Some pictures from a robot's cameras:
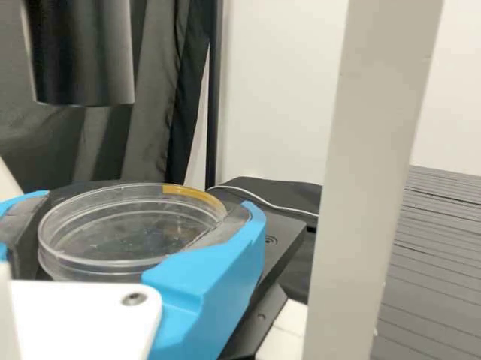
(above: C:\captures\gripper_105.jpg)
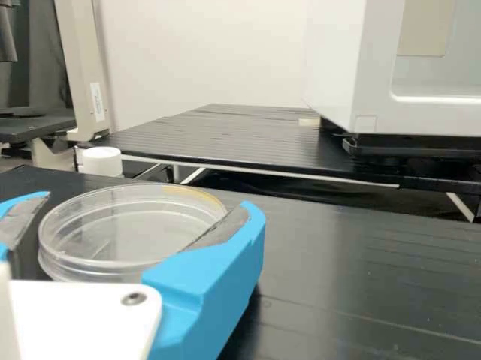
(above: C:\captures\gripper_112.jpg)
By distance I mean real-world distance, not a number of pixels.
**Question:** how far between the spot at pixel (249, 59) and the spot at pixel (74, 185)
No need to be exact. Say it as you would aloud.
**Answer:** thirty-eight inches

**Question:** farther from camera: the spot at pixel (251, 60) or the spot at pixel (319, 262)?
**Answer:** the spot at pixel (251, 60)

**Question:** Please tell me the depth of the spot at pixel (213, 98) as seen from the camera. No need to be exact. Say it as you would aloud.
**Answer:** forty-nine inches

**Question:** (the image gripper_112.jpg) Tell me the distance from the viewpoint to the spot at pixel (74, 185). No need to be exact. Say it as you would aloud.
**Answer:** eleven inches

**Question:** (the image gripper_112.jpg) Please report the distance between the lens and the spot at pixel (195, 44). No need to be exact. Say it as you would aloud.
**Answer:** forty-seven inches

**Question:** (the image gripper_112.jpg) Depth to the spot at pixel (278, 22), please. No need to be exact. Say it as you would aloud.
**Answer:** forty-three inches

